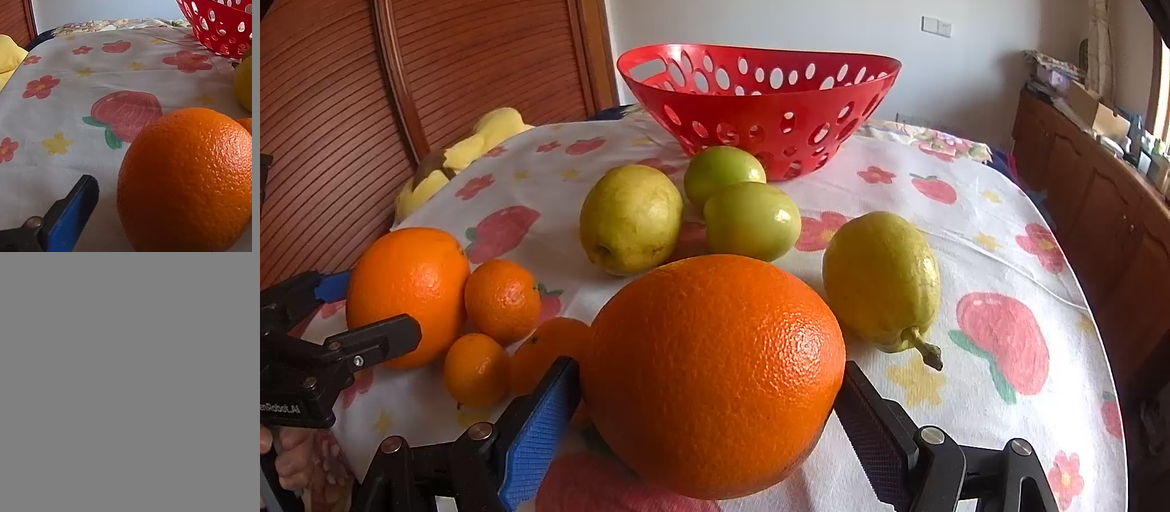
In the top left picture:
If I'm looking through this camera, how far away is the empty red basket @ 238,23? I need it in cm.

Close to 20.9 cm.

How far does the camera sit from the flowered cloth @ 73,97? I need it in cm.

The flowered cloth @ 73,97 sits about 24.7 cm away.

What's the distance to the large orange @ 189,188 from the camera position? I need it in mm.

It's roughly 75 mm from the lens.

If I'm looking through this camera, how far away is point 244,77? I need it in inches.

About 6.9 in.

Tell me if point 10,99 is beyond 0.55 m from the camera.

no

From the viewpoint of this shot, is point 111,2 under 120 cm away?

no

